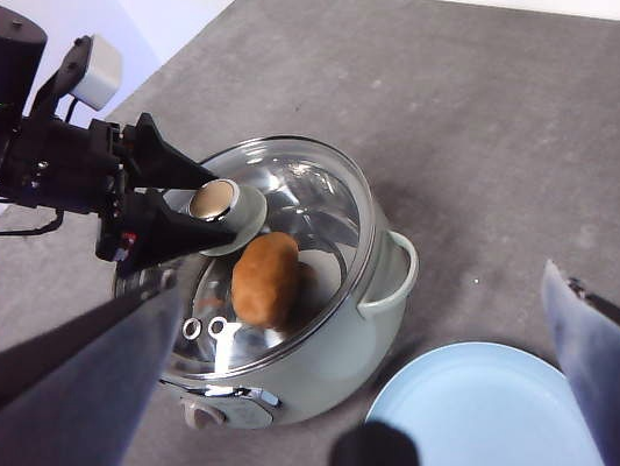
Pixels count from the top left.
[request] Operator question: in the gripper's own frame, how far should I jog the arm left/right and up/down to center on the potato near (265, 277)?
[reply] 3.5 inches left / 6.8 inches down
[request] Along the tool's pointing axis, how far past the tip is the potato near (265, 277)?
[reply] ~11.4 inches
